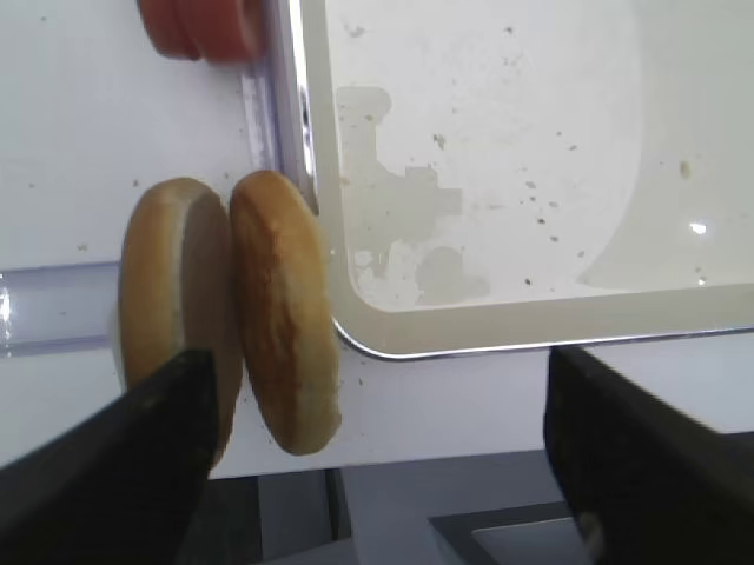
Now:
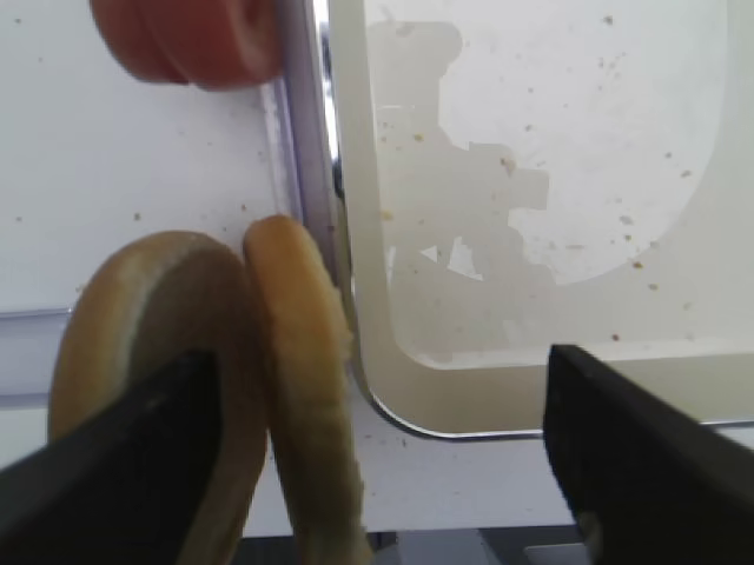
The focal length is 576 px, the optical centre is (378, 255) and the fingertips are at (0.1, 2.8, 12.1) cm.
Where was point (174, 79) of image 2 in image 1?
[190, 53]
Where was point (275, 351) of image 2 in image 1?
[275, 256]
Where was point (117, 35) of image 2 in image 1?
[152, 14]
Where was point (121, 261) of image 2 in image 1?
[160, 191]
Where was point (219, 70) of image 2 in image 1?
[225, 44]
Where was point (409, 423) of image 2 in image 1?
[367, 348]
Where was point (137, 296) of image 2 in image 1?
[179, 214]
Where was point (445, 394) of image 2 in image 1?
[396, 330]
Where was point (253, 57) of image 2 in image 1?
[248, 37]
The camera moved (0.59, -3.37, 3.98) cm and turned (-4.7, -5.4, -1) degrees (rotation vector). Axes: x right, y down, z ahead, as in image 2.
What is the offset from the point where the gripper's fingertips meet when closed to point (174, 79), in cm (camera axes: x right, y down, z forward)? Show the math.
In image 1: (190, 53)
Lens distortion: small
Without the rotation = (190, 53) rotated by (4.7, 5.4, 1) degrees = (247, 1)
Disparity in y = 1 − 79 = -78 px
Pixels from centre = 1 − 255 = -254 px
Depth = (focal length × move down − pixels from centre × move ahead) / disparity = (576 × (-3.37) − (-254) × 3.98) / (-78) = (-1941.12 − (-1010.92)) / (-78) = -930.2 / (-78) = 11.9 cm
Right of the camera = (x − centre x) × depth / focal length = (174 − 378) × 11.9 / 576 = -4.2 cm
Down from the camera = (y − centre y) × depth / focal length = (79 − 255) × 11.9 / 576 = -3.6 cm
From the fingertips = (right, down, depth) − fingertips = (-4.2, -3.6, 11.9) − (0.1, 2.8, 12.1) = (-4.3, -6.4, -0.2) cm
Would the fingertips close on that exact spot? no
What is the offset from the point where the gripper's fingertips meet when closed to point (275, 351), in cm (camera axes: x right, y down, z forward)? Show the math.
In image 1: (275, 256)
Lens distortion: small
Without the rotation = (275, 256) rotated by (4.7, 5.4, 1) degrees = (330, 208)
Disparity in y = 208 − 351 = -143 px
Pixels from centre = 208 − 255 = -47 px
Depth = (focal length × move down − pixels from centre × move ahead) / disparity = (576 × (-3.37) − (-47) × 3.98) / (-143) = (-1941.12 − (-187.06)) / (-143) = -1754.06 / (-143) = 12.3 cm
Right of the camera = (x − centre x) × depth / focal length = (275 − 378) × 12.3 / 576 = -2.2 cm
Down from the camera = (y − centre y) × depth / focal length = (351 − 255) × 12.3 / 576 = 2.1 cm
From the fingertips = (right, down, depth) − fingertips = (-2.2, 2.1, 12.3) − (0.1, 2.8, 12.1) = (-2.3, -0.7, 0.2) cm
Would the fingertips close on that exact spot? maybe
